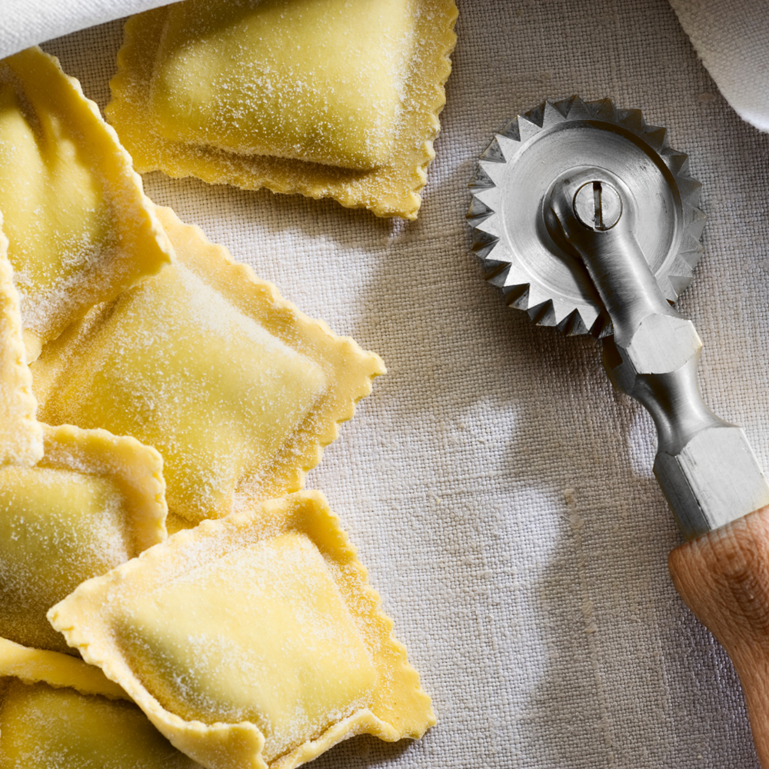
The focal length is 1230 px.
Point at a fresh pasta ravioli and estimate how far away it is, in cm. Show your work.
Position in the image: (208, 377)
Endpoints: (51, 344), (352, 414)
Span in the image = sqrt((352 - 51)^2 + (414 - 344)^2) = 309 px
Real span: about 5.0 cm
Depth = focal length * real span / span in the image = 1230 * 5.0 / 309 = 19.9 cm
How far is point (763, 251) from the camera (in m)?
0.212
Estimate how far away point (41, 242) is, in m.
0.191
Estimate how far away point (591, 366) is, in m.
0.210
